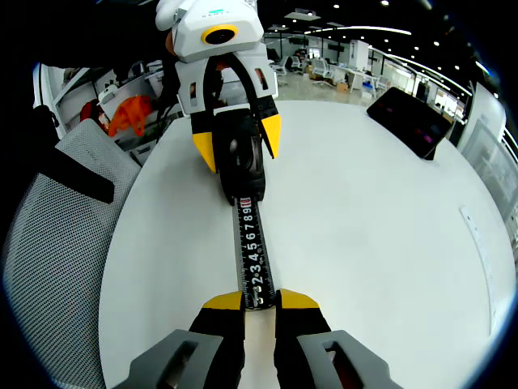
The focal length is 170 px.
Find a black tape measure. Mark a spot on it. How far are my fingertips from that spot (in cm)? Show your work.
Where the fingertips would meet: at (266, 285), depth ≈ 12.5 cm
Black tape measure: at (256, 275), depth ≈ 12.5 cm
Forward = object depth − fingertip depth = 12.5 − 12.5 = 0.0 cm
Right of the fingertips ≈ -0.8 cm
Down from the fingertips ≈ -0.9 cm
Total distance = √(forward² + right² + down²) = √(0.0² + (-0.8)² + (-0.9)²) = 1.2 cm
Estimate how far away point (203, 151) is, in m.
0.17
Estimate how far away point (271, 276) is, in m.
0.13
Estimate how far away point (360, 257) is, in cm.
14.0
